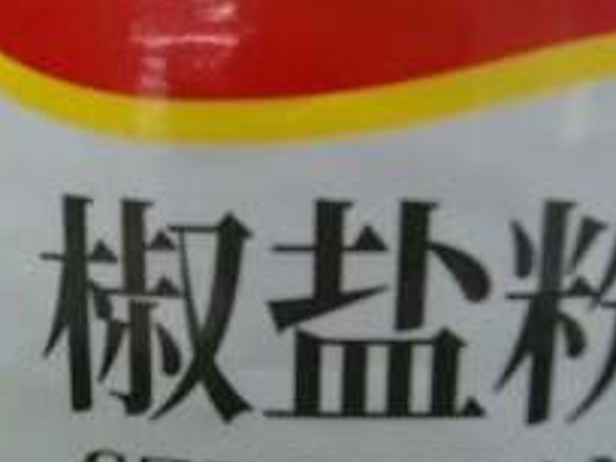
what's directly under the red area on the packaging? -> a curved yellow stripe
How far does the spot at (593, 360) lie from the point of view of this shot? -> About 5.7 cm
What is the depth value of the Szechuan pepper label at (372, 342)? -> About 5.3 cm
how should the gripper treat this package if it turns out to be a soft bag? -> Grip it gently but securely, and avoid puncturing or tearing it.
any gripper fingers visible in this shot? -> No, there are no gripper fingers in view.
